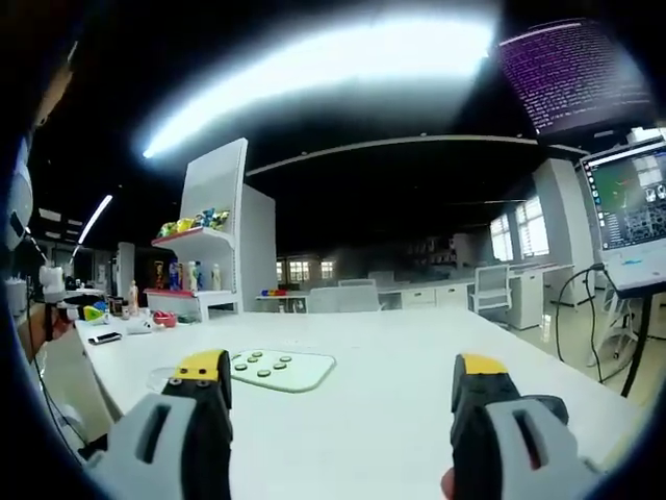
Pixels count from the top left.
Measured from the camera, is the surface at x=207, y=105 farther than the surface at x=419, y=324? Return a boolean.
True

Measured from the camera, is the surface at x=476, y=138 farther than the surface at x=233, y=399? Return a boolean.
True

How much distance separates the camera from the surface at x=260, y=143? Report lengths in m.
About 2.66 meters

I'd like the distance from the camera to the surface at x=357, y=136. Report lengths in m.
About 2.73 meters

